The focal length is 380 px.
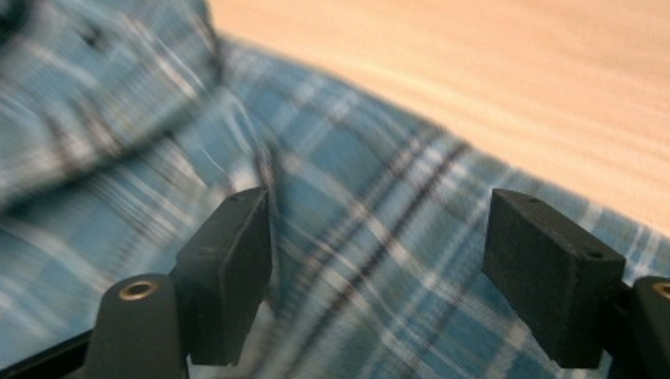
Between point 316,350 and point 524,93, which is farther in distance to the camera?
point 524,93

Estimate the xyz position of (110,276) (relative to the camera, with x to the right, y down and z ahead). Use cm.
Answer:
(-8.2, 3.2, 14.0)

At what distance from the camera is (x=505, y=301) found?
108 mm

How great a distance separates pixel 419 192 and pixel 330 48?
0.104m

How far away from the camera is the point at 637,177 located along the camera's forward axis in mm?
138

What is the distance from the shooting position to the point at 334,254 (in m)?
0.124

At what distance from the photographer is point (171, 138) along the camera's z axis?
15.9cm

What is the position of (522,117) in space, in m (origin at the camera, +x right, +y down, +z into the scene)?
(0.080, -0.030, 0.158)

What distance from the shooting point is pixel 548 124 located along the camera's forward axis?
0.508 ft

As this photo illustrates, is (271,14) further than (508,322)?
Yes

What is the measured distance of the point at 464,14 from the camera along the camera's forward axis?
0.192 m

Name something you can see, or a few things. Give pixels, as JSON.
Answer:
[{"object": "blurred shirt", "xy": [107, 110]}]

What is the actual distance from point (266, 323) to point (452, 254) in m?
0.061

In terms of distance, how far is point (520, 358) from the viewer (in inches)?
3.99

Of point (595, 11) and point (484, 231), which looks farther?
point (595, 11)

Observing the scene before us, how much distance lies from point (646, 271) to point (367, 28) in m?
0.158

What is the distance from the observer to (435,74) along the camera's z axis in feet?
0.575

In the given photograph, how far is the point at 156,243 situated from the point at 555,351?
0.133 meters
